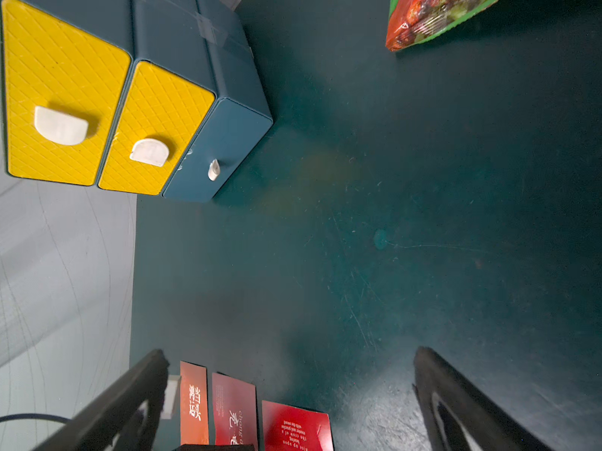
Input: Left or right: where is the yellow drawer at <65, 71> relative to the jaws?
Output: left
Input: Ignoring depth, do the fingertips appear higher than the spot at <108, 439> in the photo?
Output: yes
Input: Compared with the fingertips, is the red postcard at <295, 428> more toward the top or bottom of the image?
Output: bottom
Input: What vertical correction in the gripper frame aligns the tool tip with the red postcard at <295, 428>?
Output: 195 mm down
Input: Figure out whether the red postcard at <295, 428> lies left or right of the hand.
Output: right
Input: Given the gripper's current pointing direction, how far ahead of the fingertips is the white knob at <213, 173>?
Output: 249 mm
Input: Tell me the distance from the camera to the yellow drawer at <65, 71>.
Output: 189 mm
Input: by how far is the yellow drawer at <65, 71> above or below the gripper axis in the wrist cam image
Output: 98 mm up
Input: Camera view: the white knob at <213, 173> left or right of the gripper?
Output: left
